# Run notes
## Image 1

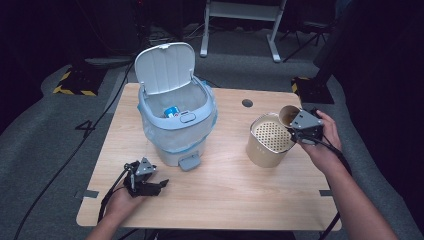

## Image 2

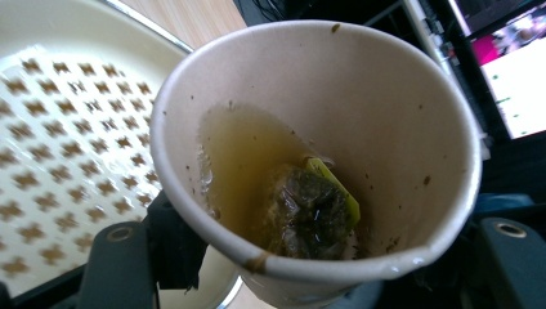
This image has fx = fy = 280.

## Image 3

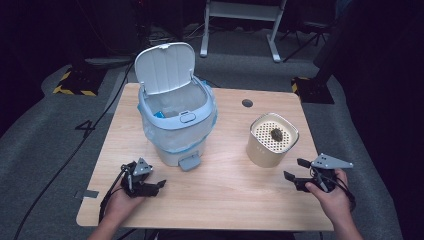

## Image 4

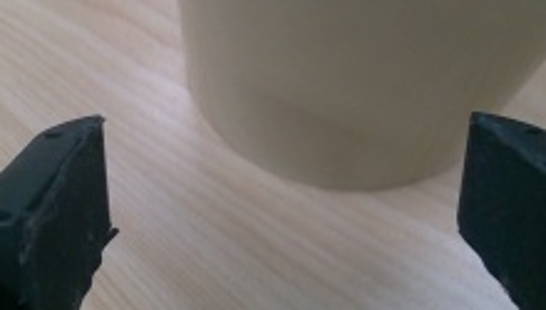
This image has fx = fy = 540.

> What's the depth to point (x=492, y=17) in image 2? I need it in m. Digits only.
1.45
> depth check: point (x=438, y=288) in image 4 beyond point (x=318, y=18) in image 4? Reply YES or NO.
YES
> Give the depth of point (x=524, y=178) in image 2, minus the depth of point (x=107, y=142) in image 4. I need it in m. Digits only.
1.46
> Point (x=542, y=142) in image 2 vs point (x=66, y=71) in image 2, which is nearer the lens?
point (x=66, y=71) in image 2
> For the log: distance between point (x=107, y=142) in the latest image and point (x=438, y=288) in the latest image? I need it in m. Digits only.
0.13
